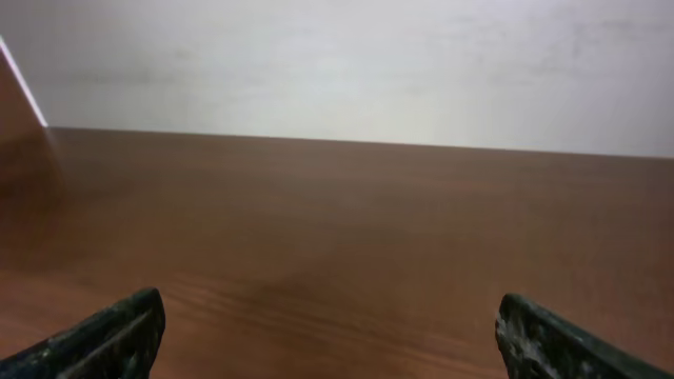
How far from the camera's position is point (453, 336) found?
28.5cm

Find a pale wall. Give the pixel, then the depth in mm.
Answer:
(368, 63), 578 mm

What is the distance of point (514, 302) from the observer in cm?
8.8

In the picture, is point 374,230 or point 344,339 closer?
point 344,339

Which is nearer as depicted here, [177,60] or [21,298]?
[21,298]

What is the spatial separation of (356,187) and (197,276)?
24.9cm

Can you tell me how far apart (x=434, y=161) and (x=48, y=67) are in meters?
0.911

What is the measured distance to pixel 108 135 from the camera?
31.92 inches

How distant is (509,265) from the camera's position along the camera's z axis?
1.144 feet

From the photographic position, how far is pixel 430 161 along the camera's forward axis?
0.563 m

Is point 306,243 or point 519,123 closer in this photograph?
point 306,243

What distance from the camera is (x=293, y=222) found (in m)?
0.445

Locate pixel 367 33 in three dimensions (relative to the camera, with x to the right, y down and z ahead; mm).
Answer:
(53, -252, 553)

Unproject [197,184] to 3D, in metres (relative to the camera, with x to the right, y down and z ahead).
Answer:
(-0.223, -0.005, 0.557)

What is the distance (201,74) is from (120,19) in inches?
7.68

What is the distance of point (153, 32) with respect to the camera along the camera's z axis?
2.209ft

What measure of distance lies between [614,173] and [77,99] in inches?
43.60

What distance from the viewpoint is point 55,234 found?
0.464m
